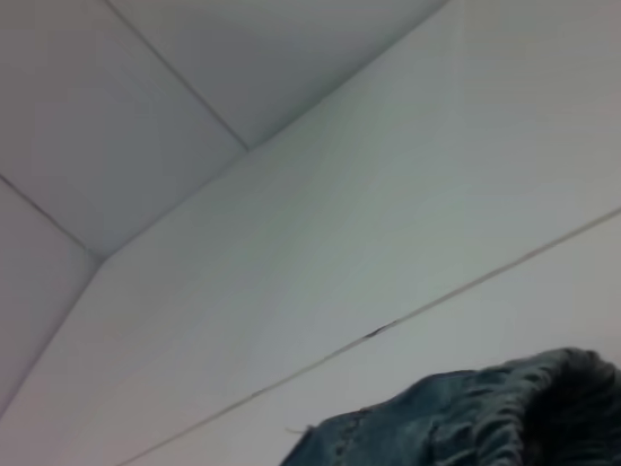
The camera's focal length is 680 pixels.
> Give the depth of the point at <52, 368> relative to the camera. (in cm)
about 97.6 cm
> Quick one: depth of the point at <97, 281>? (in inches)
about 45.8 in
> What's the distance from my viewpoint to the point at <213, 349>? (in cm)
about 61.8 cm
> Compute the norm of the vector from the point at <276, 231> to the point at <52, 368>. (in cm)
about 45.5 cm
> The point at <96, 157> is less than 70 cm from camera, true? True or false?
false
